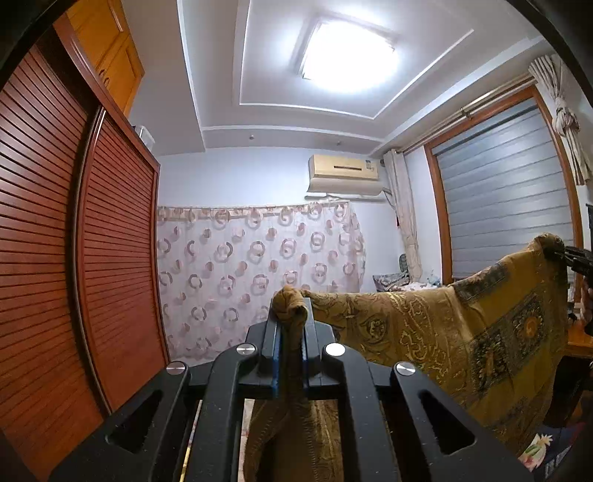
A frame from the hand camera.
- I want to know how far the curtain located at 256,267 is from pixel 260,252.
- I'd say 0.15m.
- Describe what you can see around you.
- You are in a bedroom-like room with reddish-brown louvered doors on the left, a patterned sheet of fabric hanging across the back and a window with a closed blind on the right. In front of you, black gripper fingers are at a golden-brown patterned cloth, which stretches off to the right, where another dark gripper seems to hold its far end. A bright light panel is on the ceiling.
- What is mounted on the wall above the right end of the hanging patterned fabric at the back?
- An air conditioner
- Not the pixel distance, the real one: how far is pixel 265,356 from pixel 391,155?
- Around 2.77m, point to point.
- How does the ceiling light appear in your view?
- Very bright and overexposed
